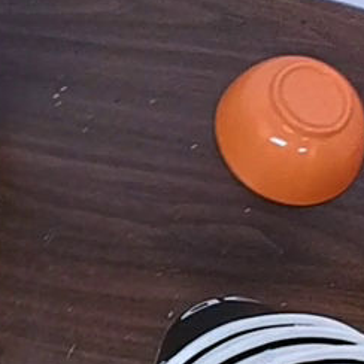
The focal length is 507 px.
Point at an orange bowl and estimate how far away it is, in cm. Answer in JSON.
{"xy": [291, 129], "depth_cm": 31.6}
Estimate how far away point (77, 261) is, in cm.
34.1
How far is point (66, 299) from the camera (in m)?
0.334
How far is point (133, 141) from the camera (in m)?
0.366
